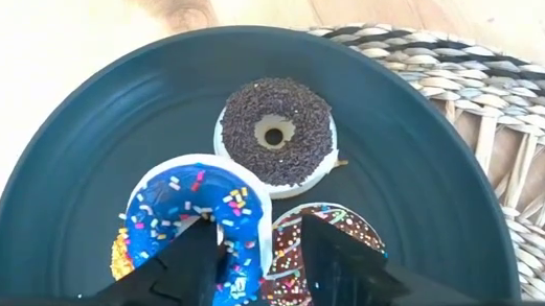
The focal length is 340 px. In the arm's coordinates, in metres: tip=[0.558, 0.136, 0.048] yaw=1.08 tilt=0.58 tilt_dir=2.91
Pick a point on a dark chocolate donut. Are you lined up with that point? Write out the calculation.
Dark chocolate donut: at (275, 132)
Spot straight below the gripper: (263, 234)
Gap right in the picture ≈ 0.004 m
Gap up in the picture ≈ 0.042 m
Picture right, in the arm's axes = (cos(yaw), sin(yaw)) = (cos(1.08), sin(1.08)) = (0.471, 0.882)
Picture up, in the arm's axes = (-sin(yaw), cos(yaw)) = (-0.882, 0.471)
Move = gap right × picture right + gap up × picture up = 0.004 × (0.471, 0.882) + 0.042 × (-0.882, 0.471) = (-0.035, 0.023) m
Goal = tip + move = (0.558, 0.136) + (-0.035, 0.023) = (0.523, 0.159) m
Distance to move = √((-0.035)² + 0.023²) = 0.042 m
Lined up (within 0.02 m)? 0.042 ≥ 0.02, so no
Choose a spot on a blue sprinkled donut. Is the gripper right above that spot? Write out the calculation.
Blue sprinkled donut: at (247, 226)
Spot straight below the gripper: (263, 234)
Gap right in the picture ≈ -0.003 m
Gap up in the picture ≈ 0.002 m
Picture right, in the arm's axes = (cos(yaw), sin(yaw)) = (cos(1.08), sin(1.08)) = (0.471, 0.882)
Picture up, in the arm's axes = (-sin(yaw), cos(yaw)) = (-0.882, 0.471)
Move = gap right × picture right + gap up × picture up = -0.003 × (0.471, 0.882) + 0.002 × (-0.882, 0.471) = (-0.003, -0.002) m
Goal = tip + move = (0.558, 0.136) + (-0.003, -0.002) = (0.555, 0.134) m
Distance to move = √((-0.003)² + (-0.002)²) = 0.004 m
Lined up (within 0.02 m)? 0.004 < 0.02, so yes
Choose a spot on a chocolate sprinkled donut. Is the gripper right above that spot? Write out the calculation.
Chocolate sprinkled donut: at (290, 287)
Spot straight below the gripper: (263, 234)
Gap right in the picture ≈ 0.008 m
Gap up in the picture ≈ -0.019 m
Picture right, in the arm's axes = (cos(yaw), sin(yaw)) = (cos(1.08), sin(1.08)) = (0.471, 0.882)
Picture up, in the arm's axes = (-sin(yaw), cos(yaw)) = (-0.882, 0.471)
Move = gap right × picture right + gap up × picture up = 0.008 × (0.471, 0.882) + (-0.019) × (-0.882, 0.471) = (0.021, -0.002) m
Goal = tip + move = (0.558, 0.136) + (0.021, -0.002) = (0.579, 0.134) m
Distance to move = √(0.021² + (-0.002)²) = 0.021 m
Lined up (within 0.02 m)? 0.021 ≥ 0.02, so no
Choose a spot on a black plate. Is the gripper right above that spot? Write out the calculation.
Black plate: at (63, 179)
Spot straight below the gripper: (263, 234)
Gap right in the picture ≈ -0.089 m
Gap up in the picture ≈ 0.025 m
Picture right, in the arm's axes = (cos(yaw), sin(yaw)) = (cos(1.08), sin(1.08)) = (0.471, 0.882)
Picture up, in the arm's axes = (-sin(yaw), cos(yaw)) = (-0.882, 0.471)
Move = gap right × picture right + gap up × picture up = -0.089 × (0.471, 0.882) + 0.025 × (-0.882, 0.471) = (-0.064, -0.067) m
Goal = tip + move = (0.558, 0.136) + (-0.064, -0.067) = (0.494, 0.069) m
Distance to move = √((-0.064)² + (-0.067)²) = 0.093 m
Lined up (within 0.02 m)? 0.093 ≥ 0.02, so no
